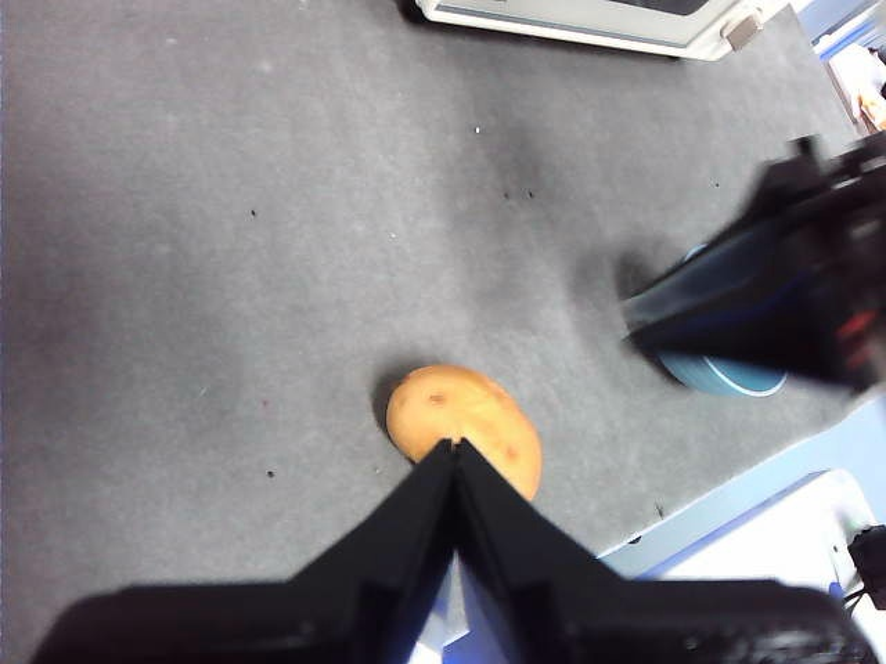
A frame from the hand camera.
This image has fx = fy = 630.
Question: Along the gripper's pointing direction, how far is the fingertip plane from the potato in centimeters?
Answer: 19.3

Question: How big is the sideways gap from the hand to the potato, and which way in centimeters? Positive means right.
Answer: -0.8

